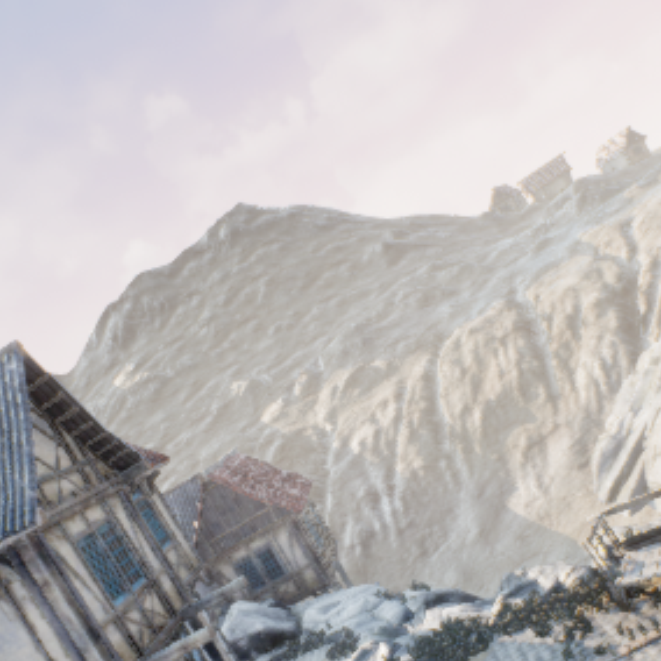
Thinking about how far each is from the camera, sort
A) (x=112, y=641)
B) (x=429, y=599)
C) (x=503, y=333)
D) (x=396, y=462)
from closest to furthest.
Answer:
(x=112, y=641) → (x=429, y=599) → (x=396, y=462) → (x=503, y=333)

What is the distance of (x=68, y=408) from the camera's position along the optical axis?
14168 mm

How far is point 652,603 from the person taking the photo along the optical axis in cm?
1343

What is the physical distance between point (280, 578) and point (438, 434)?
3422 cm

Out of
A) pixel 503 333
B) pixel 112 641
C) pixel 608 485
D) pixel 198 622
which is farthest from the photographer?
pixel 503 333

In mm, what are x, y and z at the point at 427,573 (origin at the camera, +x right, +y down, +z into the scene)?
(6234, 15952, 46602)

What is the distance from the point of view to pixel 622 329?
55026mm

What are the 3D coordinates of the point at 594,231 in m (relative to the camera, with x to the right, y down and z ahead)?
(24.48, -8.31, 74.57)

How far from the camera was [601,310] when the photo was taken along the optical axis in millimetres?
57816

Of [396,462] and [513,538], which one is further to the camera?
[396,462]

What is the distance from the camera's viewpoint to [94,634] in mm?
11164

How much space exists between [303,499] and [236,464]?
3.94 m

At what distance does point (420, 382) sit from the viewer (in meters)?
67.3

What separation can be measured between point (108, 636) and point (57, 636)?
86 centimetres

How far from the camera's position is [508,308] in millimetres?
69920

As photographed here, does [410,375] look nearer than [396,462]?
No

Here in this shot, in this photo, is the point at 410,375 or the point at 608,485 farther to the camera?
the point at 410,375

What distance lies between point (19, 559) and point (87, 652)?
184cm

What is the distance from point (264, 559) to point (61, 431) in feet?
48.4

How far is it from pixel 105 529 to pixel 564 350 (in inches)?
1932

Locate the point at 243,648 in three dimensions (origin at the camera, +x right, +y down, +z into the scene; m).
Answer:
(-2.80, 10.22, 22.27)

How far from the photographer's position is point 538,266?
76.8 m

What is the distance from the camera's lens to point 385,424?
64726 mm
